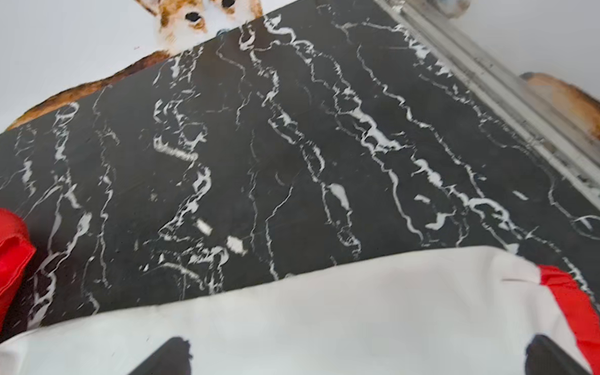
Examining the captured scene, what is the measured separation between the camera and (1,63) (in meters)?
0.433

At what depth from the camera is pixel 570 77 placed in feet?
0.869

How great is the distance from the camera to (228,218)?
0.293 metres

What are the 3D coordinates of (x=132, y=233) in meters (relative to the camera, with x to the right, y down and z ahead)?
(-0.134, 0.034, 0.314)

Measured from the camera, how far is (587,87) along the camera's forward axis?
253mm

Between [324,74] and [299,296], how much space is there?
213mm

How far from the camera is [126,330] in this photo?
248 millimetres

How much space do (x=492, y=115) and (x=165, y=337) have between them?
28.3cm

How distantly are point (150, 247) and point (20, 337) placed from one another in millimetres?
86

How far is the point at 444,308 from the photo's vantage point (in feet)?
0.660

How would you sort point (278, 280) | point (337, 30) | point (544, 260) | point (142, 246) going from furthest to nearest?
point (337, 30), point (142, 246), point (278, 280), point (544, 260)

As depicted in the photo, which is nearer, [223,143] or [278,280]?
[278,280]

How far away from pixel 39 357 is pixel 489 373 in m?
0.272

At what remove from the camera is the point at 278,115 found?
1.109ft

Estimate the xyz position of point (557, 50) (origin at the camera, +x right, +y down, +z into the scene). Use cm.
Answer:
(23.2, -11.5, 26.7)

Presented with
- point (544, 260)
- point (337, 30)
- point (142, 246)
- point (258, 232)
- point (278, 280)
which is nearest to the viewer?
point (544, 260)

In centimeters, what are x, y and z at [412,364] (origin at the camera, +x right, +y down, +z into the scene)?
(6.5, 9.4, 19.5)

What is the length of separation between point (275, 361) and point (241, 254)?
3.01 inches

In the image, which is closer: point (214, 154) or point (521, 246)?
point (521, 246)

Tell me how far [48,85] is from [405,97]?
0.429 metres

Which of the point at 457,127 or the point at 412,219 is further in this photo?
the point at 457,127

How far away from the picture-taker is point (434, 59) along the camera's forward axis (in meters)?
0.313

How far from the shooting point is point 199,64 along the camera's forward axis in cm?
41.7
